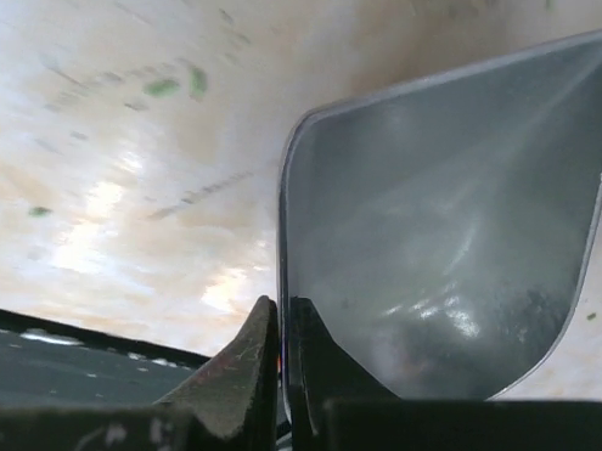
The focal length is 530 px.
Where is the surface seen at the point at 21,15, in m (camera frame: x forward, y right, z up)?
(0.098, -0.052, 0.039)

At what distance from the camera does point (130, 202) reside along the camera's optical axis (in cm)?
13.8

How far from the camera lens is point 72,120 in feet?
0.382

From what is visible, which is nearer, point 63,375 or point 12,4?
point 12,4

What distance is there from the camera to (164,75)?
111 mm

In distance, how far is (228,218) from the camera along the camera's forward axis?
0.147 m

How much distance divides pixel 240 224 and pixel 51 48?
0.218 feet

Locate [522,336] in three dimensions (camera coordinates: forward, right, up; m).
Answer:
(0.171, 0.073, -0.036)

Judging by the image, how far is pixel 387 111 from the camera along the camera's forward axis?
5.27 inches

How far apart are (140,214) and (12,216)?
0.032 metres

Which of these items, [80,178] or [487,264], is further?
[487,264]

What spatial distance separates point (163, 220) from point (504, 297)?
10.8cm

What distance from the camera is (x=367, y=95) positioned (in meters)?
0.123

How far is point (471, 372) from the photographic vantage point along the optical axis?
173mm

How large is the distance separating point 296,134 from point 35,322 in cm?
11.2

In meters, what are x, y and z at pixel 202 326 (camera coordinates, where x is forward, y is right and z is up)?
(0.188, -0.035, -0.036)

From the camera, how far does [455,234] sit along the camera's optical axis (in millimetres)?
158

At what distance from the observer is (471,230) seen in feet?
0.518

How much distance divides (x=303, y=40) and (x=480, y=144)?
6.0 centimetres

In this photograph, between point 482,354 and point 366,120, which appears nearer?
point 366,120

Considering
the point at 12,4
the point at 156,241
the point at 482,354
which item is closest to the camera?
the point at 12,4

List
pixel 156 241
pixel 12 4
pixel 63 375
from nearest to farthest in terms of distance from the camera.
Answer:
1. pixel 12 4
2. pixel 156 241
3. pixel 63 375

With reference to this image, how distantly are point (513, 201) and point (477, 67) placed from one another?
47mm
